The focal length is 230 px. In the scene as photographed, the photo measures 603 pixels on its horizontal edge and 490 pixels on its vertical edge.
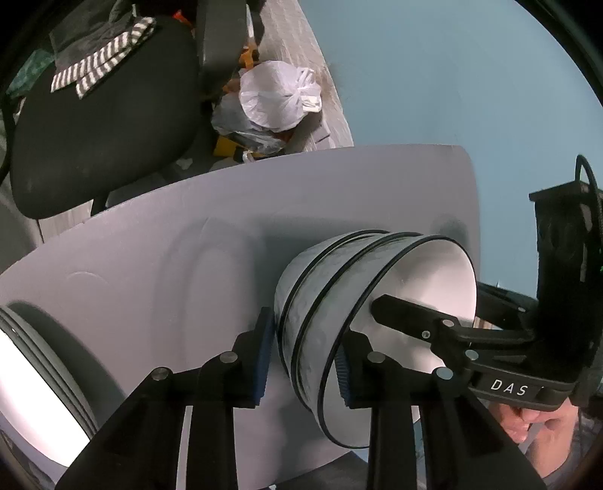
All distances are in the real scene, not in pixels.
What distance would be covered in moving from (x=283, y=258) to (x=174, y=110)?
322mm

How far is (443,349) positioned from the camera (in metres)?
0.085

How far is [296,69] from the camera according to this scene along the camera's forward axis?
40.9 cm

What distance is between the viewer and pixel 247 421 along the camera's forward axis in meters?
0.164

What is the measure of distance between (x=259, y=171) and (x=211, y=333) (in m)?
0.115

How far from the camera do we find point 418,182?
199mm

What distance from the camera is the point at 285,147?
23.88 inches

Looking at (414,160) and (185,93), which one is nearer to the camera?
(414,160)

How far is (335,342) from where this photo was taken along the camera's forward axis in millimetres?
76

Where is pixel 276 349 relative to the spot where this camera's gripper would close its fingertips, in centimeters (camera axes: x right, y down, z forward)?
(-1.6, 3.9, 3.5)

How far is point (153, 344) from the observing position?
13.0 centimetres

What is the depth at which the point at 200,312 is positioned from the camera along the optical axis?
0.142 metres

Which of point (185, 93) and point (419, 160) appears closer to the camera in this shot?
point (419, 160)

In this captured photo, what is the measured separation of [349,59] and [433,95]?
0.723 feet

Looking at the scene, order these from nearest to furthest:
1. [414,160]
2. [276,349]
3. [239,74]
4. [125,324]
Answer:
1. [125,324]
2. [276,349]
3. [414,160]
4. [239,74]

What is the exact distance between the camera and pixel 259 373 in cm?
7.4

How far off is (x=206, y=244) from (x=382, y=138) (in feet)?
1.289

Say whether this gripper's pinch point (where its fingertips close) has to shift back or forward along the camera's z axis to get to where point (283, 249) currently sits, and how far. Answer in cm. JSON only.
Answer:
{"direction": "forward", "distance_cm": 2.7}

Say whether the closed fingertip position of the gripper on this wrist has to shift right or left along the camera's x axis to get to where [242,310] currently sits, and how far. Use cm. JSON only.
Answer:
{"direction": "left", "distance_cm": 3.8}

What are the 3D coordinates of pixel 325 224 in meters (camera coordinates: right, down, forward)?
(0.020, -0.021, 0.167)

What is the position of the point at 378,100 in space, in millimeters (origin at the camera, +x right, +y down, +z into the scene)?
(153, -287, 345)

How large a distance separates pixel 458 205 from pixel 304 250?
0.216 m

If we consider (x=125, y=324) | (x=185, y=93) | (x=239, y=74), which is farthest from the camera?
(x=239, y=74)

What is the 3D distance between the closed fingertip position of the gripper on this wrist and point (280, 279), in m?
0.028

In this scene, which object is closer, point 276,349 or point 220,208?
point 220,208

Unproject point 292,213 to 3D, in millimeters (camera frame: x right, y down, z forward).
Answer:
(-3, -27, 157)

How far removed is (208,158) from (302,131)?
289 millimetres
